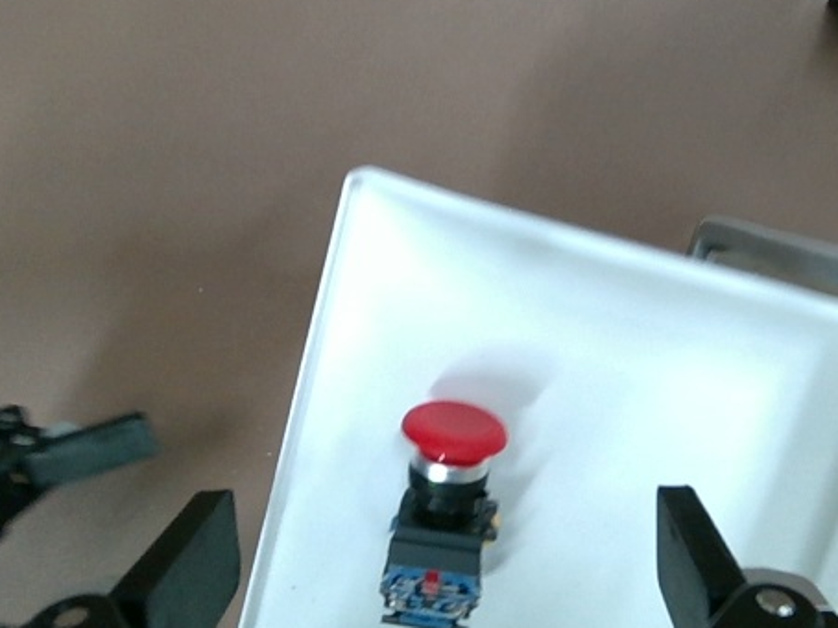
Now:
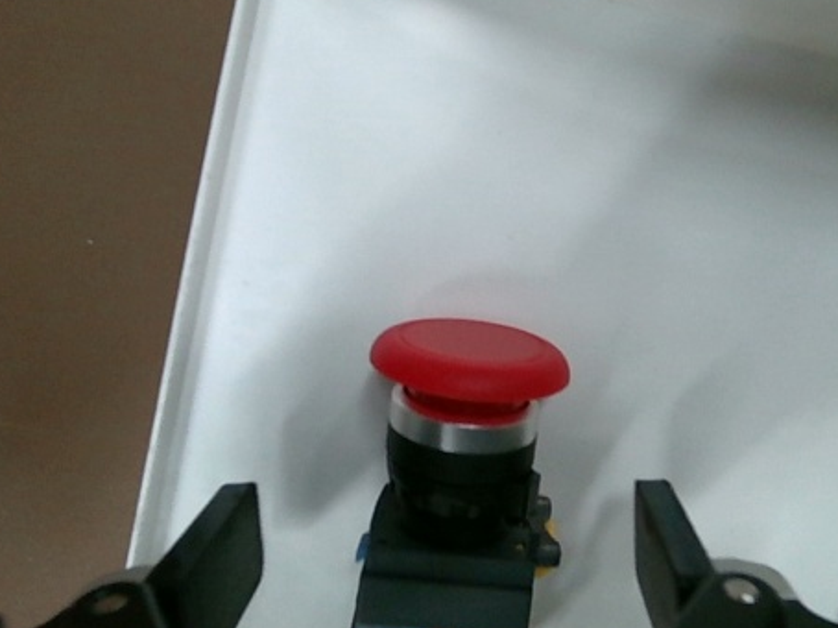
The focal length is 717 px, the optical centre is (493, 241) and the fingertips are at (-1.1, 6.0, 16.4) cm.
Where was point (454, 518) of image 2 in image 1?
[442, 514]
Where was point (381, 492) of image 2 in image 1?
[403, 494]
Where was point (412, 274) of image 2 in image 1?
[431, 370]
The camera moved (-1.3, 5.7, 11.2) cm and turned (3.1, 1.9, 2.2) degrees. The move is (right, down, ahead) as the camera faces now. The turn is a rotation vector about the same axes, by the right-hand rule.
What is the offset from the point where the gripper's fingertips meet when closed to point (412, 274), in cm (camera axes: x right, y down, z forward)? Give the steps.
In image 1: (431, 370)
Lens distortion: small
Corrected for the turn = (431, 370) rotated by (-3.1, -1.9, -2.2) degrees = (412, 414)
Shift in y = 414 − 274 = 140 px
Pixels from centre = 414 − 241 = 173 px
Depth = (focal length × move down − pixels from centre × move ahead) ÷ shift = (717 × 5.7 − 173 × 11.2) ÷ 140 = (4086.9 − 1937.6) ÷ 140 = 2149.3 ÷ 140 = 15.4 cm
Right of the camera = (x − centre x) × depth ÷ focal length = (412 − 493) × 15.4 ÷ 717 = -1.7 cm
Down from the camera = (y − centre y) × depth ÷ focal length = (274 − 241) × 15.4 ÷ 717 = 0.7 cm
From the fingertips = (right, down, depth) − fingertips = (-1.7, 0.7, 15.4) − (-1.1, 6.0, 16.4) = (-0.6, -5.3, -1.0) cm
Between the fingers? no
